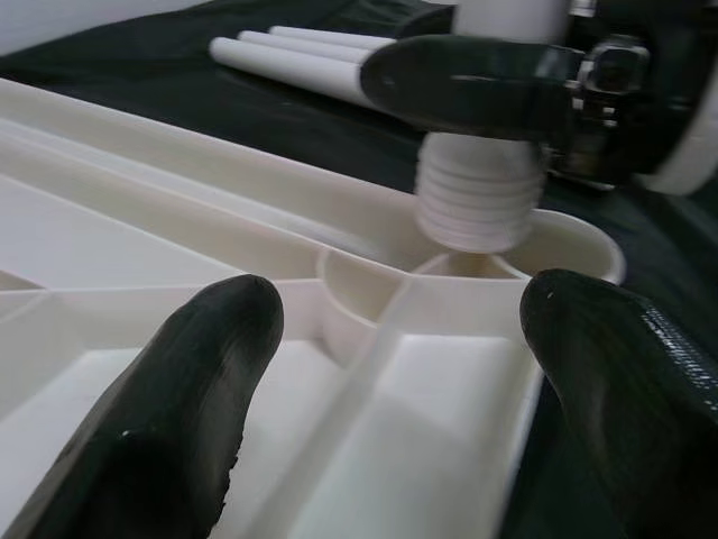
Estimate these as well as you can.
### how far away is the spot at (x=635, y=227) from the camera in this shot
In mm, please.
Approximately 261 millimetres.

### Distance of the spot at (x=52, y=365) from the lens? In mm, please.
Close to 164 millimetres.

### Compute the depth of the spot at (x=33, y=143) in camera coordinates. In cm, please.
Around 27.4 centimetres.

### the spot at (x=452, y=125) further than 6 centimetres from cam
yes

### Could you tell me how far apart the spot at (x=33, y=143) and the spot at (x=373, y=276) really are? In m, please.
Estimated: 0.240 metres.

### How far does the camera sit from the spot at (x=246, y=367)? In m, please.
Roughly 0.081 metres.

